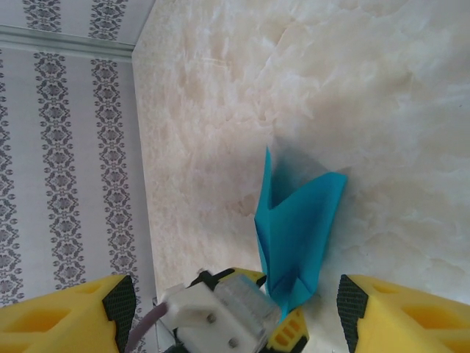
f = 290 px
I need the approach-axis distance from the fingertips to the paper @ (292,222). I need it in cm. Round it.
15 centimeters
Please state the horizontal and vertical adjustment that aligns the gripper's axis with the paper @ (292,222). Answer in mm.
53 millimeters to the right / 79 millimeters down
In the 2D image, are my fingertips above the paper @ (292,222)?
no
